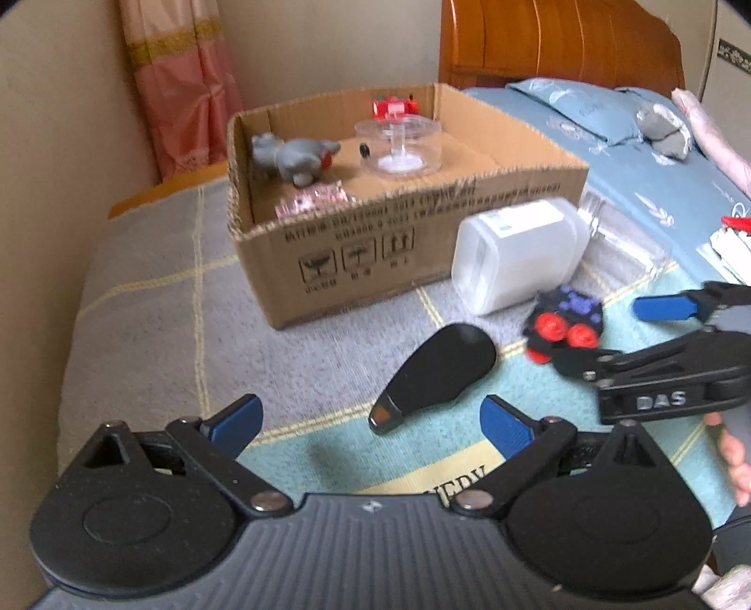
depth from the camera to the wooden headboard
Approximately 0.862 metres
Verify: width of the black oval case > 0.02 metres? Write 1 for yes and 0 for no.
1
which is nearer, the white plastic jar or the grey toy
The white plastic jar
